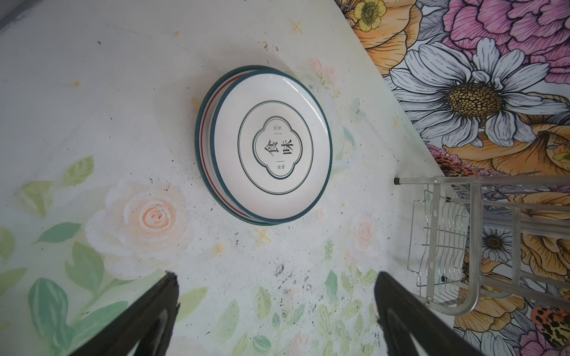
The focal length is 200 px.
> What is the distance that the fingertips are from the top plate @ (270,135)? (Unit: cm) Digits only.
19.3
